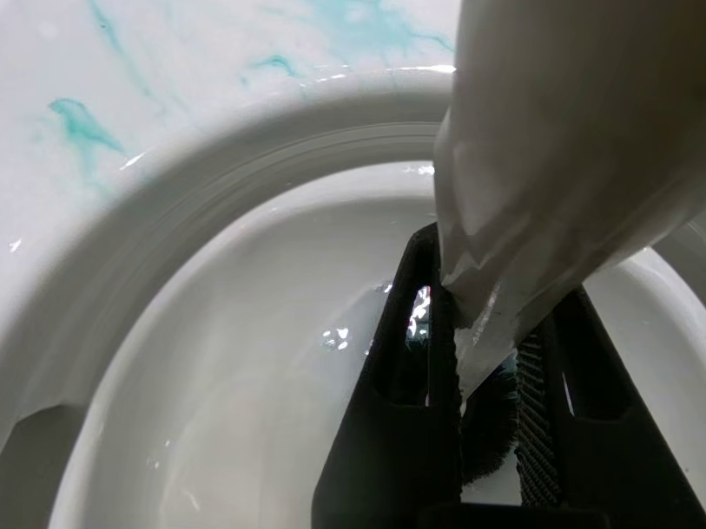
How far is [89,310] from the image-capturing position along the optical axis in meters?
0.207

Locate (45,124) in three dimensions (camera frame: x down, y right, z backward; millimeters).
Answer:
(-44, -95, -188)

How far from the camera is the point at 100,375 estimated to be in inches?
9.25

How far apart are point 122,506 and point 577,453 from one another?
23.6 centimetres

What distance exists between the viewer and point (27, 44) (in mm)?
192

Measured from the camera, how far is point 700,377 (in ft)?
0.716

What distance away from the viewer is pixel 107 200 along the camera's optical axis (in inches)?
7.30

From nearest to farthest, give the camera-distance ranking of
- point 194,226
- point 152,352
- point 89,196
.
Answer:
point 89,196
point 194,226
point 152,352

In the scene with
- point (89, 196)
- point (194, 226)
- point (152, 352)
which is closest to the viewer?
point (89, 196)

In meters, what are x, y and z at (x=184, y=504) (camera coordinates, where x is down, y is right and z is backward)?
(0.115, -0.080, -0.278)

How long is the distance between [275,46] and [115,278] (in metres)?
0.099

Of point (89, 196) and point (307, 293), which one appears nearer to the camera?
point (89, 196)

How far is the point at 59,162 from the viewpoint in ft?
0.611

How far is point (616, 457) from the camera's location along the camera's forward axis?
0.237 feet

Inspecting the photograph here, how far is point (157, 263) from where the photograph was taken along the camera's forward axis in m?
0.222

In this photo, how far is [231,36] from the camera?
0.596 ft

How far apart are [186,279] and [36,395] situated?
0.219 ft

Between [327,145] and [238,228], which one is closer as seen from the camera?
[327,145]

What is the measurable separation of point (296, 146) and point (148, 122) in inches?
1.86

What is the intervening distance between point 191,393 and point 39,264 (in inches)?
4.24

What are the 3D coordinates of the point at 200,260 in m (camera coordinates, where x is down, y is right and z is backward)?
(-0.002, -0.062, -0.241)

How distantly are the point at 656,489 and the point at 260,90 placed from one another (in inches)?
6.09

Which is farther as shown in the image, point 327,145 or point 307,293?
point 307,293
